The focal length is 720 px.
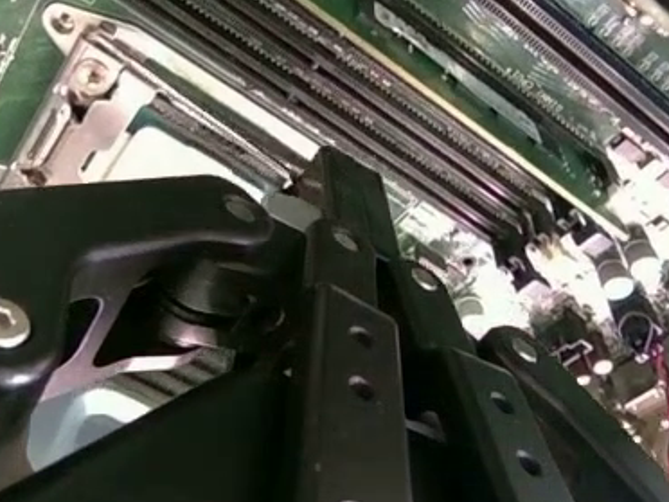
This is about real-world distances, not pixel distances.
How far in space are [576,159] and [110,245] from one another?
0.392 feet

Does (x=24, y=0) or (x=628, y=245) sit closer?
(x=24, y=0)

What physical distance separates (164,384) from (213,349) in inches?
5.69

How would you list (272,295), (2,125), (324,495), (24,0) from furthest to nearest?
(2,125)
(24,0)
(272,295)
(324,495)

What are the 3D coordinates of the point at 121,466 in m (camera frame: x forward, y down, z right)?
(0.066, 0.020, -0.020)

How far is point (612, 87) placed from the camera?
16.3 cm

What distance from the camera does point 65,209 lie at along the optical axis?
90mm

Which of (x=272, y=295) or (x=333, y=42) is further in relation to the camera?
(x=333, y=42)

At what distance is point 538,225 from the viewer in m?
0.188

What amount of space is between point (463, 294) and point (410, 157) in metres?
0.051

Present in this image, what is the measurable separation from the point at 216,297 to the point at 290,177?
3.26 inches

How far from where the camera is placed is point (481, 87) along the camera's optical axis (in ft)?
0.511

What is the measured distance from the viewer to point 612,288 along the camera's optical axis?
0.664ft

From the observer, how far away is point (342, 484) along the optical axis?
6.7cm

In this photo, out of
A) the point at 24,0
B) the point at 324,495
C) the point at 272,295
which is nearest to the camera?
the point at 324,495

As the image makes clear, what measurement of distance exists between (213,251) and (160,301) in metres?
0.012

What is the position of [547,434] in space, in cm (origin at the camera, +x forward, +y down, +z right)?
(10.6, 2.7, 3.1)

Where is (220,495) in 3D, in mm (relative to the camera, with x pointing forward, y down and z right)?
(69, 24, -11)

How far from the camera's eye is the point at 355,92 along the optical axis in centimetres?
17.0

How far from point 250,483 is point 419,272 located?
63 millimetres

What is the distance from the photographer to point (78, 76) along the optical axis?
0.542 ft

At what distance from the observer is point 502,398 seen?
9.4 cm

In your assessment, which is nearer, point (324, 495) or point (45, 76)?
point (324, 495)
